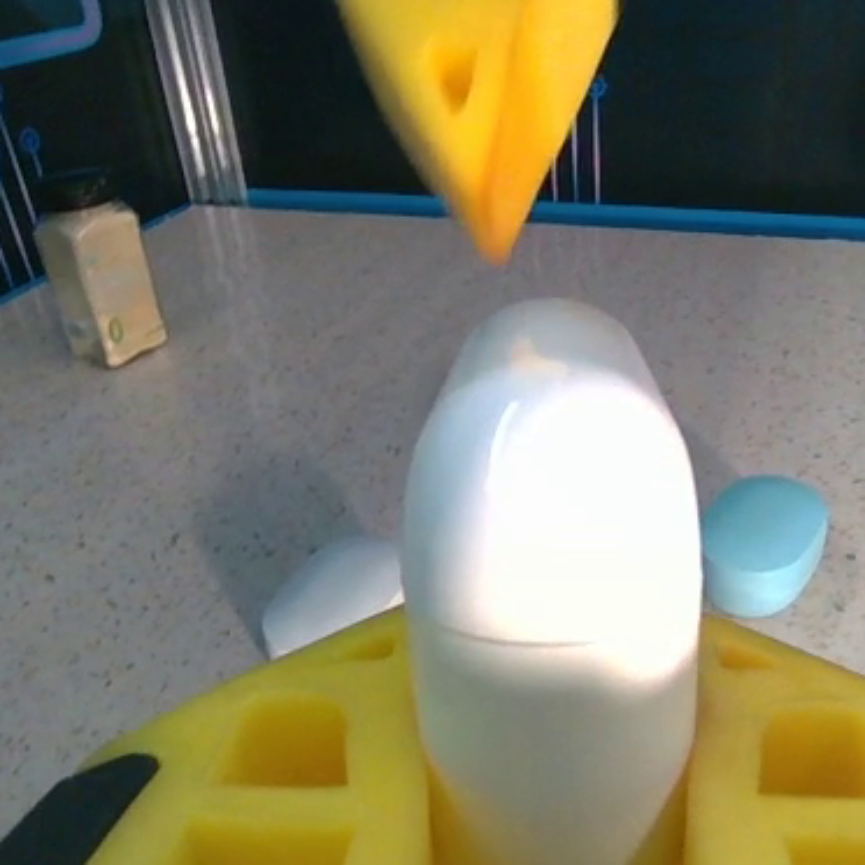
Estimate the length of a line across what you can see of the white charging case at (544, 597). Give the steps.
Real span ≈ 2.0 cm
Endpoints: (405, 597), (701, 597)
Span in pixels = 701 - 405 = 296 px
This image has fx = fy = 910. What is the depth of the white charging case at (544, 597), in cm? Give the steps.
Depth = focal length × real span / span in pixels = 910 × 2.0 / 296 = 6.1 cm
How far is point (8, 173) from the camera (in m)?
0.650
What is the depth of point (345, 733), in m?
0.067
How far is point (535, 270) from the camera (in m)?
0.608
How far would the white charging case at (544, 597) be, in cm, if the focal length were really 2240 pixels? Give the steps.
Depth = focal length × real span / span in pixels = 2240 × 2.0 / 296 = 15.1 cm
